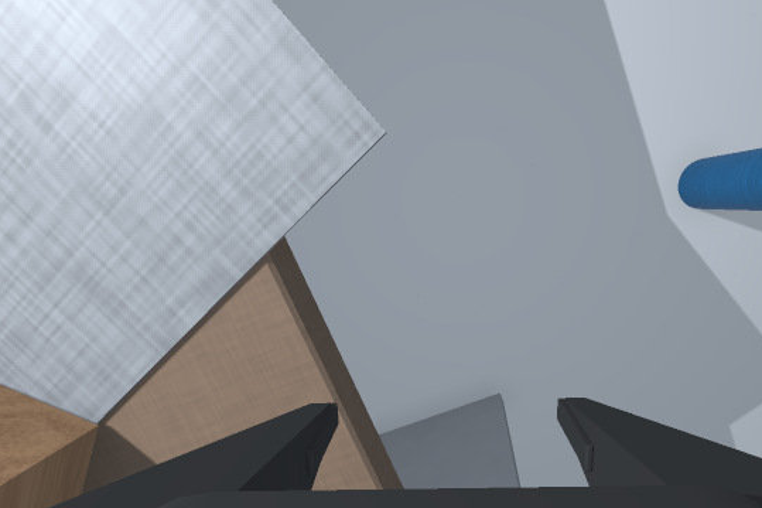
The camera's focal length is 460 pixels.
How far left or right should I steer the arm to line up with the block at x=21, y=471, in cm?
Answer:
Estimate: 15.9 cm to the left.
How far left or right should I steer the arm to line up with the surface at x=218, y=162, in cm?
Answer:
Estimate: 8.8 cm to the left.
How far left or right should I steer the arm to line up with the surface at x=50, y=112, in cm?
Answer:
Estimate: 15.3 cm to the left.
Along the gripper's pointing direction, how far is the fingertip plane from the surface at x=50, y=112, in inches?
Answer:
Close to 2.1 in.
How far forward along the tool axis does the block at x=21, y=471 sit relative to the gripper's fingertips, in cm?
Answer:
1.7 cm along the approach axis.
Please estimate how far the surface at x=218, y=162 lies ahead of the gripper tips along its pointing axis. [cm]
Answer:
Approx. 5.1 cm.
